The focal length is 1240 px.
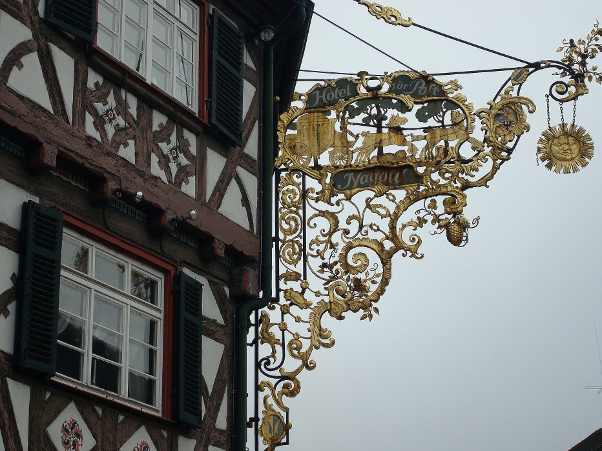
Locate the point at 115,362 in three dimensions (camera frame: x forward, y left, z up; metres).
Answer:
(10.22, 1.52, -1.12)

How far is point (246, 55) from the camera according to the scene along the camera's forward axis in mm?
13353

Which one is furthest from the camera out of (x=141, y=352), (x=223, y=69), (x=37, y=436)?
(x=223, y=69)

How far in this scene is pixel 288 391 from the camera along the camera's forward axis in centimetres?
1202

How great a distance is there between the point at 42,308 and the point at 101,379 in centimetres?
95

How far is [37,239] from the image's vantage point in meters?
9.53

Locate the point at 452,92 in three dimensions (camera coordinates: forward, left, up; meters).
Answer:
(12.88, -1.57, 1.38)

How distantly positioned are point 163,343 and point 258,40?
4146mm

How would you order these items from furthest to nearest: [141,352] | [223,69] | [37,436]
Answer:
[223,69] > [141,352] > [37,436]

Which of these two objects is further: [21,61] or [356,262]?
[356,262]

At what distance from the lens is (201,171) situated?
11848 millimetres

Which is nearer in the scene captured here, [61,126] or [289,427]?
[61,126]

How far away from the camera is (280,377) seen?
39.6 feet

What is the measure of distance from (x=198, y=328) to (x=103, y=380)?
4.55ft

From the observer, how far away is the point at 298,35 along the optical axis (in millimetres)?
14201

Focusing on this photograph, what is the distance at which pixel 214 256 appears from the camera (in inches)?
461

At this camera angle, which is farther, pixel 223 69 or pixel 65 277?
pixel 223 69

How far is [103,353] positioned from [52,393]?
0.87 m

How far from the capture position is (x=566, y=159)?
12505 millimetres

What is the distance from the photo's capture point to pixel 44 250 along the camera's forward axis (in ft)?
31.3

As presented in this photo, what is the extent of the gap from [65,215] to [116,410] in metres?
1.61

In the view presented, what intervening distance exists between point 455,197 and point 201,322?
2935 millimetres

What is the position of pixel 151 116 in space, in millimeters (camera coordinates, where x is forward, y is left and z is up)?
(11300, 1357, 990)
